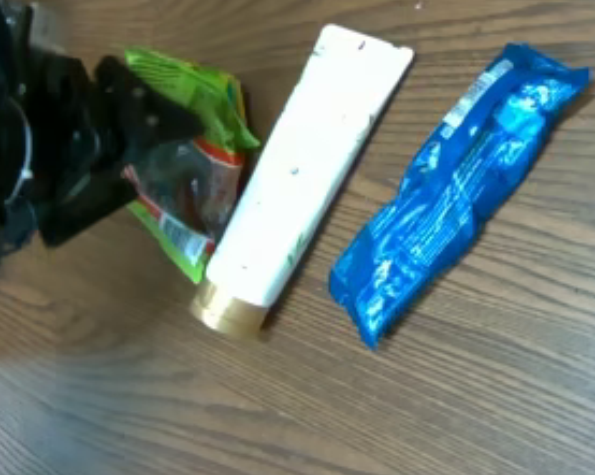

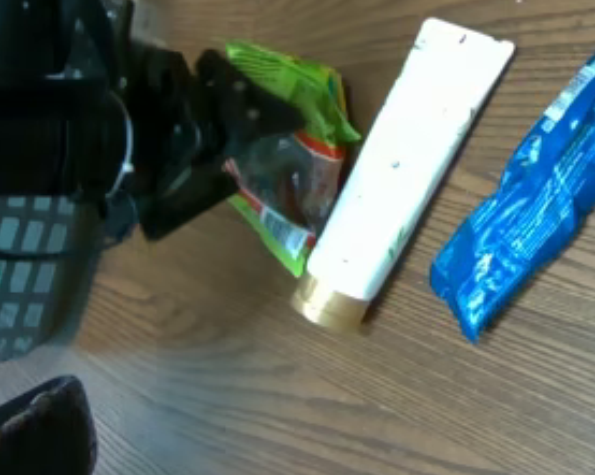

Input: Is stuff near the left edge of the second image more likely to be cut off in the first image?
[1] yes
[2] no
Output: [1] yes
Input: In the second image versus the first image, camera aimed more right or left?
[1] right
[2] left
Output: [2] left
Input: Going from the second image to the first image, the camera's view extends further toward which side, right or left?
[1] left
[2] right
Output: [2] right
